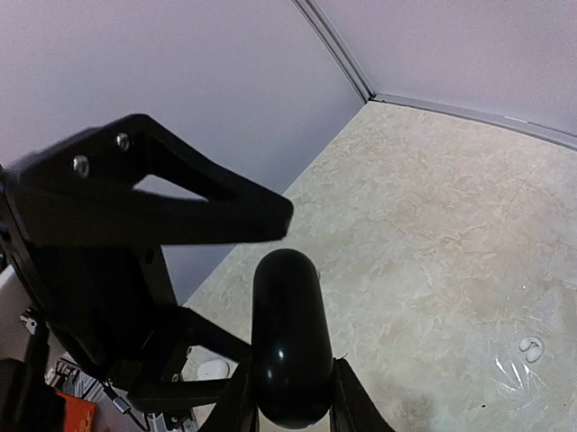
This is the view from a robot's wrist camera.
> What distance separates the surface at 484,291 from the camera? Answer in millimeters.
Around 301 mm.
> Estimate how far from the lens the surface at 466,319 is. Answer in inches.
Somewhere near 11.7 in.
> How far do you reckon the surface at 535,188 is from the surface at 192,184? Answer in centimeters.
Just about 42.1 cm.
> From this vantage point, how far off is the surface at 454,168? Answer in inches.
I'd estimate 16.8 in.
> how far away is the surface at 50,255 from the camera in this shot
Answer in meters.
The camera is 0.083 m from the surface at 50,255.
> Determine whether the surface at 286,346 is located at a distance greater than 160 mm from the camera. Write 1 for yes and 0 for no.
0
